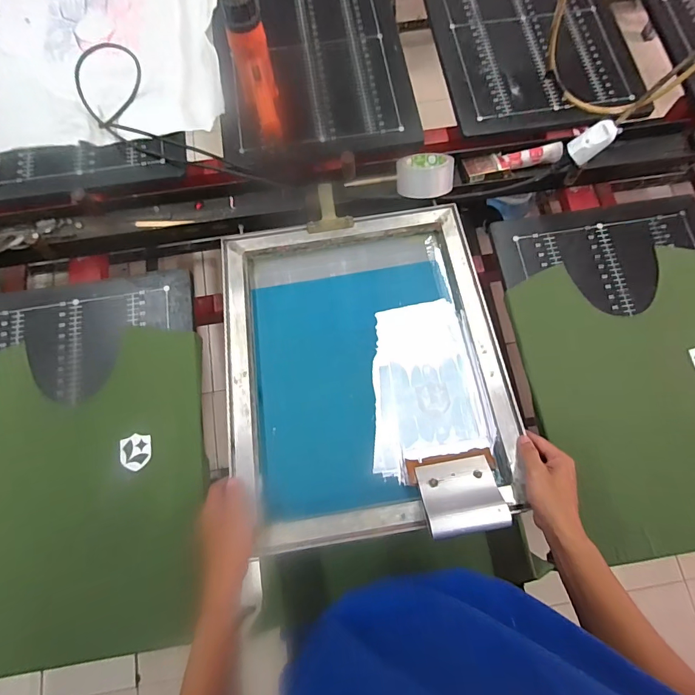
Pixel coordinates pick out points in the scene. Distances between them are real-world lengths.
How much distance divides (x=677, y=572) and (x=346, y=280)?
1431 mm

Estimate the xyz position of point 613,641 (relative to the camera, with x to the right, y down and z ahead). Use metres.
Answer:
(0.278, 0.308, 0.400)

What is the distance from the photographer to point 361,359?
645 mm

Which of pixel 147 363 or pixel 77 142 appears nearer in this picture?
pixel 147 363

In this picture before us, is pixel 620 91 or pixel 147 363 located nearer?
pixel 147 363

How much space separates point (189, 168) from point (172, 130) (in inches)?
4.40

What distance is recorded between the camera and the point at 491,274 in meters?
0.76

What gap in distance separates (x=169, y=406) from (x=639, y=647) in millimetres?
684

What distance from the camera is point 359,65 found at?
856mm

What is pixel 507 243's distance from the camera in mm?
734

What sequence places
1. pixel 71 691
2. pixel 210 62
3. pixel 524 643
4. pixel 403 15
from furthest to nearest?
pixel 403 15 → pixel 71 691 → pixel 210 62 → pixel 524 643

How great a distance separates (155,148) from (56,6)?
45.3 cm

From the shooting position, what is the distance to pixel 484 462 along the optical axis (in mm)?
540

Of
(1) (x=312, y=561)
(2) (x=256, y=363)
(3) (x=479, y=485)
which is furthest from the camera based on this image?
(2) (x=256, y=363)

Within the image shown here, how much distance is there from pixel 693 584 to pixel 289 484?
1435 mm

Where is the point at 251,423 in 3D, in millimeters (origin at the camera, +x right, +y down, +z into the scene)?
(-140, 113, 590)

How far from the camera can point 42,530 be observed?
0.61 metres

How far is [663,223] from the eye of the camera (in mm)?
725

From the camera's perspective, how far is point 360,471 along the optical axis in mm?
568

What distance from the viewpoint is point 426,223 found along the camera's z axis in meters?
0.71

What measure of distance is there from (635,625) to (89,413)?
0.80m

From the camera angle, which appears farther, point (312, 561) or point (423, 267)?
point (423, 267)

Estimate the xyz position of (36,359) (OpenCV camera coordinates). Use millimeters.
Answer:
(-527, 23, 701)
